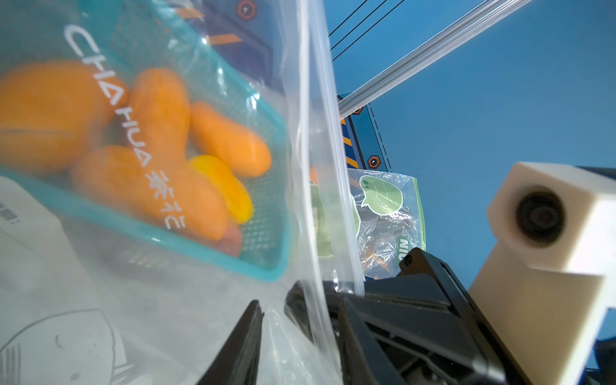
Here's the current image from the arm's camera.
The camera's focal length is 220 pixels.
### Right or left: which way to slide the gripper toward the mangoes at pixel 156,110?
Left.

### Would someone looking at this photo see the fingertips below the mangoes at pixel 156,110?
Yes.

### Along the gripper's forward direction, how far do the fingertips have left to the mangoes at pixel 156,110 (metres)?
About 0.220 metres.

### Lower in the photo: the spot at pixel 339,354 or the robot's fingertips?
The spot at pixel 339,354.

